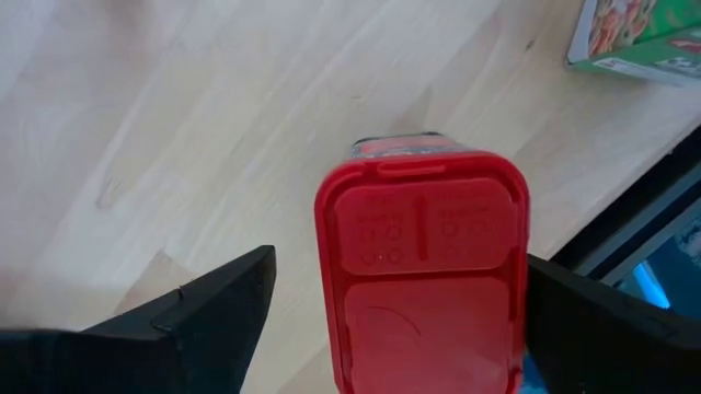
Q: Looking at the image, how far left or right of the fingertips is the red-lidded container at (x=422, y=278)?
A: right 5 mm
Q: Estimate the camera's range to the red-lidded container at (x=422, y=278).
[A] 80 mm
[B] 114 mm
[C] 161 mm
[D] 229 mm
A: A
